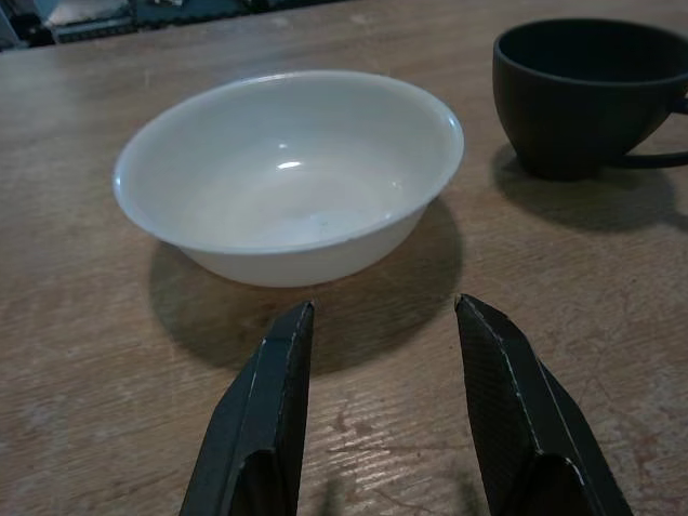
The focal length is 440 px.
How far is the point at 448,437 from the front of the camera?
144 millimetres

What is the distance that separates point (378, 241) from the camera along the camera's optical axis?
0.166 m

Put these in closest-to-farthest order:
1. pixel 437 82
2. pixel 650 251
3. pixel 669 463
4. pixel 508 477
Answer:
1. pixel 508 477
2. pixel 669 463
3. pixel 650 251
4. pixel 437 82

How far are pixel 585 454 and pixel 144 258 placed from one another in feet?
0.694

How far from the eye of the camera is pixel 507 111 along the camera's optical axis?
227mm

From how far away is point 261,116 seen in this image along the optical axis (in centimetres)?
25.5

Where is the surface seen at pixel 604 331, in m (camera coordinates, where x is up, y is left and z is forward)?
(-0.029, -0.101, 0.169)

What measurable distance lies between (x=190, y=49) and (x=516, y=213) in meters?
0.397

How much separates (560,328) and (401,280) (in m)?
0.067

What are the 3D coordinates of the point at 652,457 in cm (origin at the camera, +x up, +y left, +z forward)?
(-6.2, -9.7, 13.6)

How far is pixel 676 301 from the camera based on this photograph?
0.579ft

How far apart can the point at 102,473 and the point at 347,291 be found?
11.1 cm

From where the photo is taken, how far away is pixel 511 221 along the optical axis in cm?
22.1

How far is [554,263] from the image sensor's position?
0.198 meters

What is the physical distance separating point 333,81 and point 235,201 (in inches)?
3.54

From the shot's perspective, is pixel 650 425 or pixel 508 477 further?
pixel 650 425

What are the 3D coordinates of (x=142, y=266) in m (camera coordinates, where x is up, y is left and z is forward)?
(-0.004, 0.100, 0.218)

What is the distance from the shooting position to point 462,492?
0.133m

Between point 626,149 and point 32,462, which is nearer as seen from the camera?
point 32,462

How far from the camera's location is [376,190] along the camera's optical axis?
0.237 meters

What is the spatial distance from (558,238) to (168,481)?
0.192m

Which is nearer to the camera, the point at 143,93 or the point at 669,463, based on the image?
the point at 669,463

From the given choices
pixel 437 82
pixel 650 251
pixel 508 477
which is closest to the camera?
pixel 508 477
